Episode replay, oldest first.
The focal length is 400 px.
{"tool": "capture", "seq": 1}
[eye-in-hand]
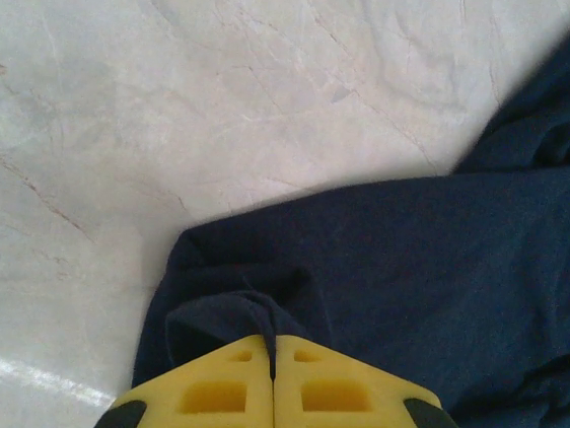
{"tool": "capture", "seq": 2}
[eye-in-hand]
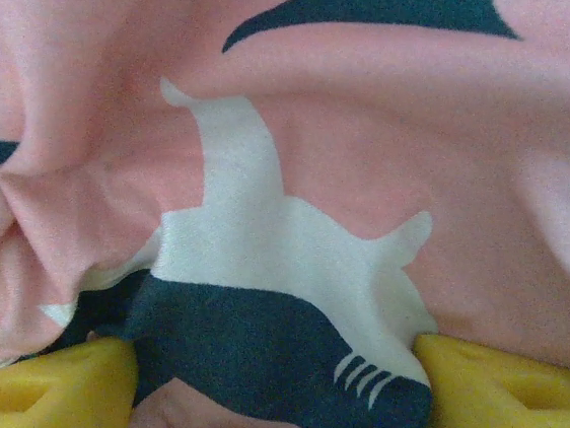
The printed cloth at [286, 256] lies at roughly 8.5 centimetres from the camera.
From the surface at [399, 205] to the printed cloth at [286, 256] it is 2.5 centimetres.
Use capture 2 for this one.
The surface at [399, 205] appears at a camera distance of 8.2 centimetres.
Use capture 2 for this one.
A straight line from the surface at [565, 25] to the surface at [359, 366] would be 7.3 centimetres long.
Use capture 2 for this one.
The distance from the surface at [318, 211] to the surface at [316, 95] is 2.3 centimetres.
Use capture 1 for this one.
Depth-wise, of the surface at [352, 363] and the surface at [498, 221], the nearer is the surface at [352, 363].
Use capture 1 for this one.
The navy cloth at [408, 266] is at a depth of 23.1 centimetres.
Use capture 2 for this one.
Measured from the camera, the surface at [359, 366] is 8.6 centimetres away.
